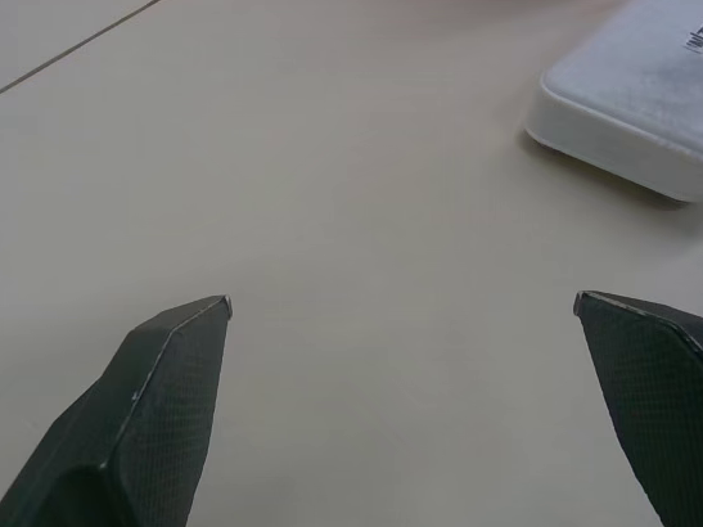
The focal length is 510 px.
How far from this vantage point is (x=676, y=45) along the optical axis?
8.64 inches

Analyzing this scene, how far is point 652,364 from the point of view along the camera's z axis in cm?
7.6

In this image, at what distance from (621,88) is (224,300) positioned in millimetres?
185

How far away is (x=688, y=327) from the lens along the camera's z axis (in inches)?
2.89

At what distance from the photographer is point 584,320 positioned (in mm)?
98

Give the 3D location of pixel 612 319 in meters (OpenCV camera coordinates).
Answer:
(0.045, 0.010, 0.088)

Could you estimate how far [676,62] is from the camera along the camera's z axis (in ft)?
0.696

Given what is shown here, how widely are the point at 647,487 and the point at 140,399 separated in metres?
0.075

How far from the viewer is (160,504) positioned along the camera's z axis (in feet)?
0.211

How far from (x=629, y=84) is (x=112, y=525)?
0.226 m

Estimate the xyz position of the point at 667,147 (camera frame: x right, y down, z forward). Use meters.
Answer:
(0.117, -0.043, 0.189)

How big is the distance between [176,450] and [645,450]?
70 millimetres

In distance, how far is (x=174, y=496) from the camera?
0.069m

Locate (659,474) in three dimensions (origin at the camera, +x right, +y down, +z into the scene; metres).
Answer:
(0.045, 0.031, 0.073)

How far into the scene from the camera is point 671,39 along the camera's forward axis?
223mm

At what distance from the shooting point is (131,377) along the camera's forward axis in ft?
0.211
